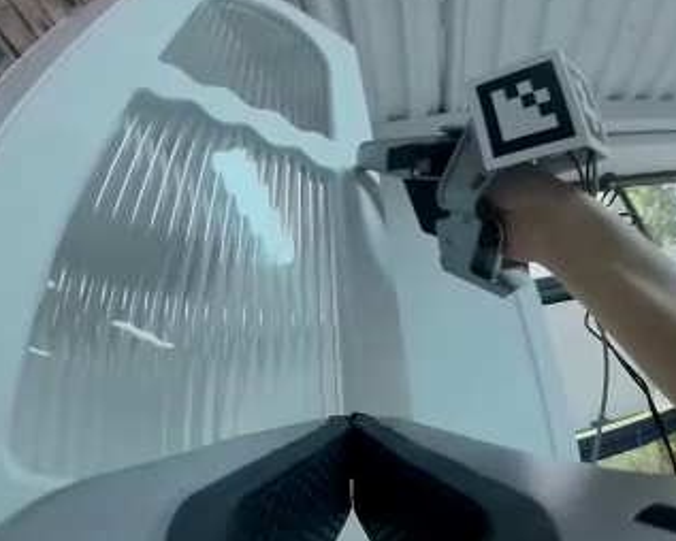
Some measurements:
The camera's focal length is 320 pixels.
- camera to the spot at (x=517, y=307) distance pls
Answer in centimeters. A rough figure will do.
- around 127 cm
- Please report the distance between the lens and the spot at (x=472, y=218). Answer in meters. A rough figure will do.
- around 0.22 m
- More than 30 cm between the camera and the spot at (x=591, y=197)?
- no
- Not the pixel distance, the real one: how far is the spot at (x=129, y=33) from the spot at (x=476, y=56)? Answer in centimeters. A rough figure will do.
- around 168 cm
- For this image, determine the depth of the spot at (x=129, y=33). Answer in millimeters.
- around 214 mm
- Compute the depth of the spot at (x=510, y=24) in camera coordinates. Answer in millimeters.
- around 1187 mm
